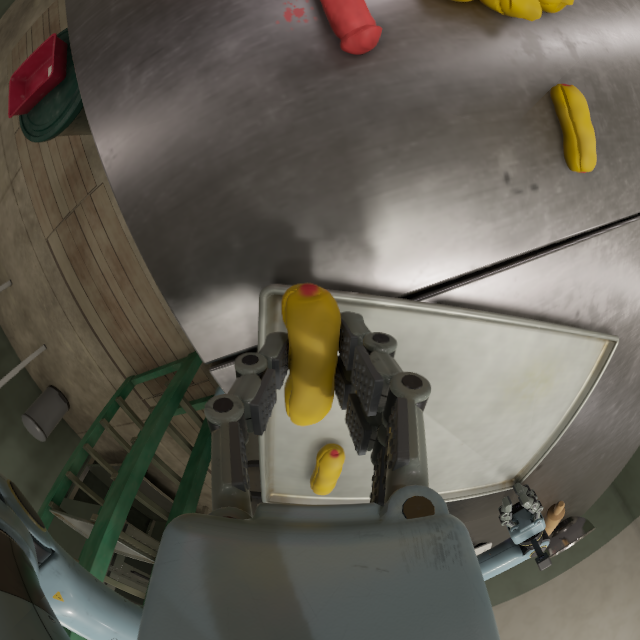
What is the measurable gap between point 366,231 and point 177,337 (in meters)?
1.216

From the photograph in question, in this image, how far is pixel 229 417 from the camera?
0.295 feet

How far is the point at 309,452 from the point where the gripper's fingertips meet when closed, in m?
0.166

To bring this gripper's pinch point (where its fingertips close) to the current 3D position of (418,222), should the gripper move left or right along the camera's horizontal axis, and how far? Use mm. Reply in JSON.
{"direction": "right", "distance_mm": 68}

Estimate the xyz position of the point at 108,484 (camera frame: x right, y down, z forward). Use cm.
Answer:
(-180.8, 140.6, 162.0)

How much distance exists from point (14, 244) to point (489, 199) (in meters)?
2.092

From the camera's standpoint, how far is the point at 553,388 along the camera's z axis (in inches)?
9.39

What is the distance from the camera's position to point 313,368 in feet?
0.414

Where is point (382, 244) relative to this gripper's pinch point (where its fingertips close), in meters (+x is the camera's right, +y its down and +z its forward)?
(0.044, -0.068, 0.030)

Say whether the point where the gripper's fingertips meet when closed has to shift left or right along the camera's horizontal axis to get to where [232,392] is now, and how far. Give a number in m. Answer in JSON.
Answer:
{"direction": "left", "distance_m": 0.031}

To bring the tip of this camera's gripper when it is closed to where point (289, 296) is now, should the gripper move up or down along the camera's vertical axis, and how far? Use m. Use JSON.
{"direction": "up", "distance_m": 0.029}

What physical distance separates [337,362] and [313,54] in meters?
0.188

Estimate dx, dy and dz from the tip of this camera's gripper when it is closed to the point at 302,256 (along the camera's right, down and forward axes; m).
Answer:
(-0.008, -0.060, 0.034)

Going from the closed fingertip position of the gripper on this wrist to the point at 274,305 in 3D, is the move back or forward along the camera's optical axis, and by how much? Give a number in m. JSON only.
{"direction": "forward", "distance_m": 0.043}

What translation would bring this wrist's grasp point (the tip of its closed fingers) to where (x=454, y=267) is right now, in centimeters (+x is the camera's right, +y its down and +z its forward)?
(9.9, -5.6, 3.7)

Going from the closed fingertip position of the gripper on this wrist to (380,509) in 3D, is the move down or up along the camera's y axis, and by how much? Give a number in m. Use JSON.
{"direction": "down", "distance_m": 0.025}

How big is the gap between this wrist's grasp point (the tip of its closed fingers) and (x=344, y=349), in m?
0.022

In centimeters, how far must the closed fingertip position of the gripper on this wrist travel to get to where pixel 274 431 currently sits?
14.1

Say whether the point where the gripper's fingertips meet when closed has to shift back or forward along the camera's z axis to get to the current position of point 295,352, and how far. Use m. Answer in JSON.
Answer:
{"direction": "back", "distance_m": 0.019}

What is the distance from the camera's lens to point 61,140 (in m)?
0.704
